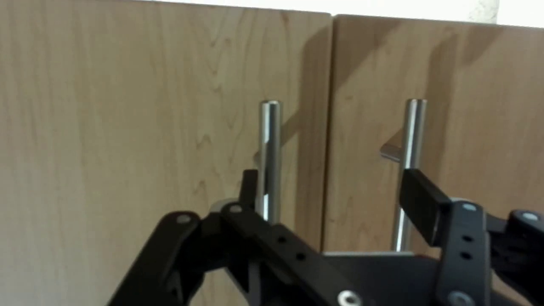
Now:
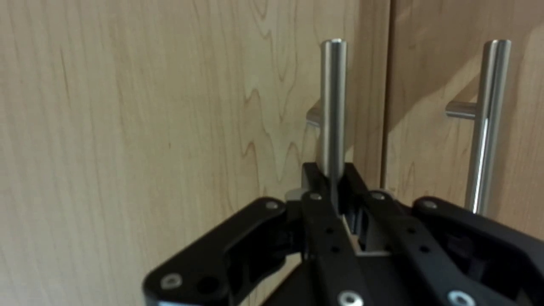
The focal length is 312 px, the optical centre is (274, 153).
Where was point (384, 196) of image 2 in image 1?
on the gripper
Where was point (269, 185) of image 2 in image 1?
hidden
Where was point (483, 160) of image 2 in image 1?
hidden
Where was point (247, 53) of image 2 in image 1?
[198, 104]
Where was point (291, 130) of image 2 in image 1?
[239, 170]
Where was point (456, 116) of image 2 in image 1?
[388, 158]
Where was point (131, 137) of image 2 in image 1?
[92, 177]
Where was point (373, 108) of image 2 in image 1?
[315, 150]
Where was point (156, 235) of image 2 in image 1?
[114, 262]
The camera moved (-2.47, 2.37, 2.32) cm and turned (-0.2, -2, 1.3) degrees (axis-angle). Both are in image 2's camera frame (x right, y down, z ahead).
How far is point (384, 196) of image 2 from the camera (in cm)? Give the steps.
Same point in image 1: it moves with the camera, so can't triangulate
Estimated depth ~ 12.9 cm
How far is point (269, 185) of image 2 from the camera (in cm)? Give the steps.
Same point in image 1: hidden, so can't triangulate
Estimated depth ~ 18.4 cm
